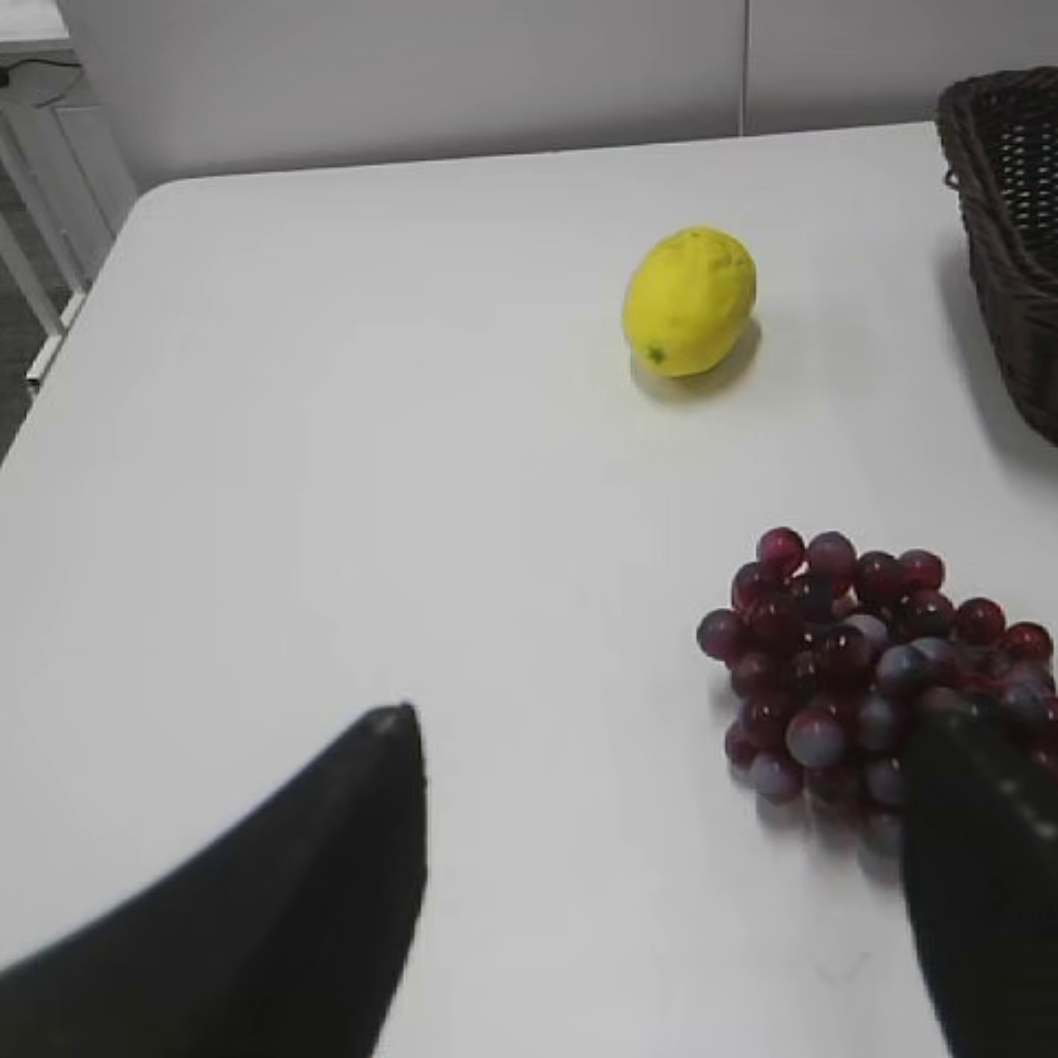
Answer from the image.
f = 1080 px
Jaw opening for the lemon?
56 mm
If I'm looking through this camera, how far away is the lemon?
460 mm
